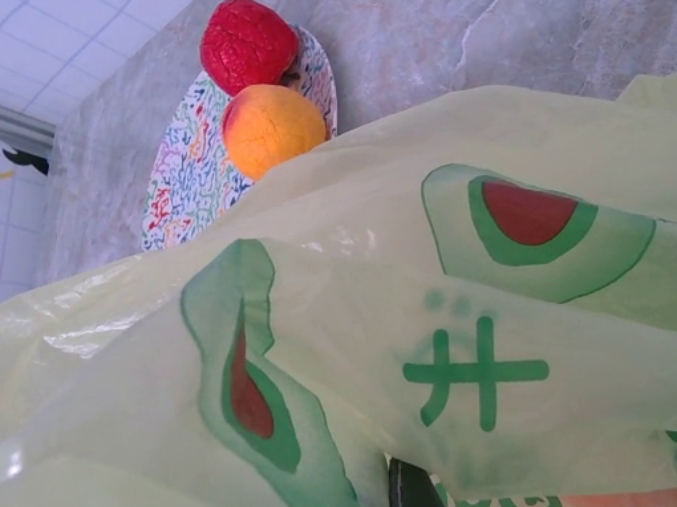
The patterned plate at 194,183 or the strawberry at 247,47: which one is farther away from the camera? The patterned plate, I'd say.
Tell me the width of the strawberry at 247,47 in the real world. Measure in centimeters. 5.6 cm, roughly.
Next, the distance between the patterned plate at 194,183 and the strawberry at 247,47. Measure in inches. Just about 5.9 in.
